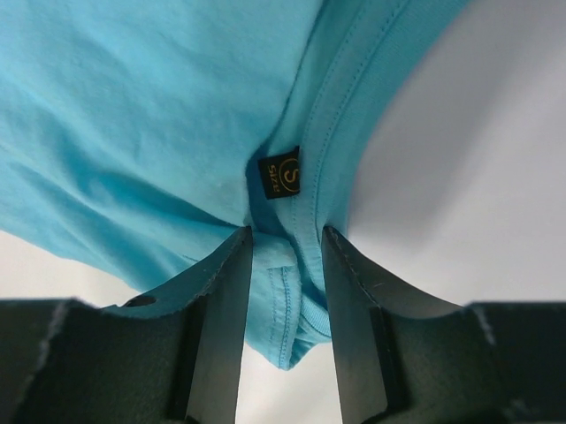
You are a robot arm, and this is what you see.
How far away does the black size label at (x=279, y=173) sit from the point where this was shot?

About 13.3cm

In this picture, how far from the camera is the surface at (x=391, y=120)?

About 12.3cm

Say the depth of the teal t-shirt at (x=133, y=115).

About 12.1cm

Can you tell if the surface at (x=468, y=255) is more than 20cm away from the camera?

Nope

How far is the surface at (x=538, y=232) from where the picture was taken?

About 13.2cm

